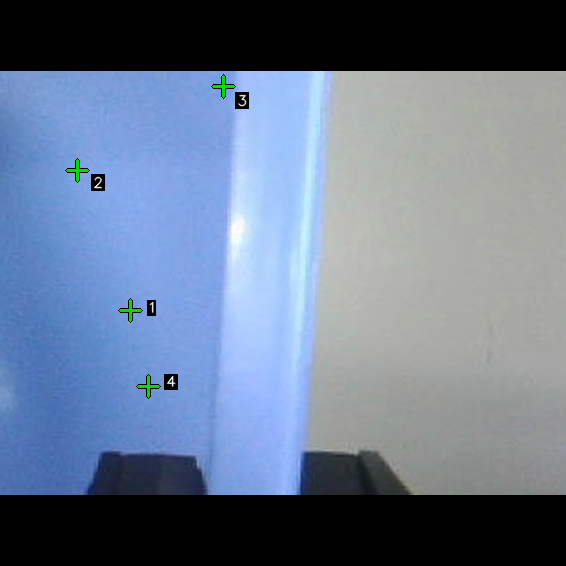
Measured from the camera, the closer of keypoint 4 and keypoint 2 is keypoint 4.
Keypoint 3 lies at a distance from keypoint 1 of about 5.4cm.
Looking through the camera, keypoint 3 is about 20.2cm away.
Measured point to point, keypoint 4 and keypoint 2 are 6.8cm apart.
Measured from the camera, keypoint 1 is 19.9cm away.
